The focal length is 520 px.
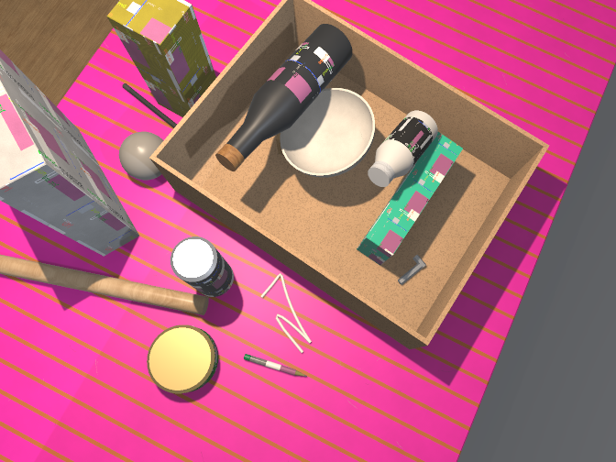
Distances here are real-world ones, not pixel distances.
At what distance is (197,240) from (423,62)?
1.517 ft

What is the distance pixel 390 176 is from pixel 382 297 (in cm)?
18.7

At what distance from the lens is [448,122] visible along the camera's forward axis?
0.74 metres

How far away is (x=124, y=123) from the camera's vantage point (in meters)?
0.80

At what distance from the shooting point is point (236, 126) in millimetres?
788

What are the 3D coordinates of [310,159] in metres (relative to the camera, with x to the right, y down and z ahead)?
(0.003, -0.098, 0.717)

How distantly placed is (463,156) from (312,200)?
237 millimetres

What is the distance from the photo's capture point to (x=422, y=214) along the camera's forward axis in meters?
0.75

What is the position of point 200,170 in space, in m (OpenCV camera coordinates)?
(-0.156, -0.088, 0.771)

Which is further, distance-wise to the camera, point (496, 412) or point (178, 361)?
point (496, 412)

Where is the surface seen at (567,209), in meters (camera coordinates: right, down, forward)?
(0.516, -0.043, 1.013)

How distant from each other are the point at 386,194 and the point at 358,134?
0.339ft

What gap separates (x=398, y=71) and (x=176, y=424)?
551 mm

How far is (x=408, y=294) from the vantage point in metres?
0.72

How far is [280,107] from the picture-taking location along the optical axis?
2.097 feet

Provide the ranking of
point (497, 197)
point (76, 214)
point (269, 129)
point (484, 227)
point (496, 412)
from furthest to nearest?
point (496, 412) > point (497, 197) > point (484, 227) > point (269, 129) > point (76, 214)

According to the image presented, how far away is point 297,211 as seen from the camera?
753 millimetres

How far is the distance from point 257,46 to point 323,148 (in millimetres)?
163

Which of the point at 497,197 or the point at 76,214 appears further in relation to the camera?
the point at 497,197

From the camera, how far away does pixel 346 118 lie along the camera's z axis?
72.0 cm

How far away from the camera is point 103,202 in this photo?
64.2cm

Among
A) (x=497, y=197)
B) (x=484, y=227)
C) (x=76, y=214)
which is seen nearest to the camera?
(x=76, y=214)

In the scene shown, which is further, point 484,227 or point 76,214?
point 484,227
